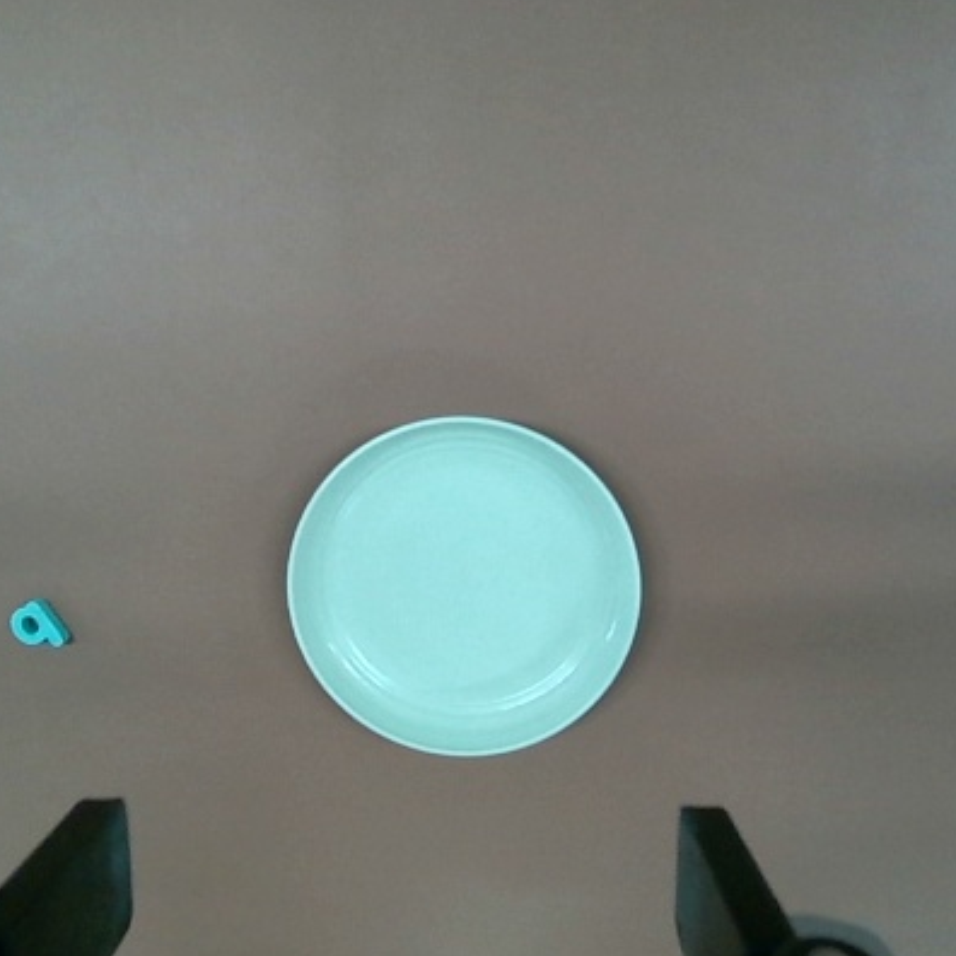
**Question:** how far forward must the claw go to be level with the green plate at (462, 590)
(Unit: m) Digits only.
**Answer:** 0.377

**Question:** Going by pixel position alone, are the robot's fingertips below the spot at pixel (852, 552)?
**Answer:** yes

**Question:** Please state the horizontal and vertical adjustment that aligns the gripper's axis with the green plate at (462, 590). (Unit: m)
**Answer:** 0.007 right, 0.044 down

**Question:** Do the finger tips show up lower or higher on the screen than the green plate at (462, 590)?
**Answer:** lower

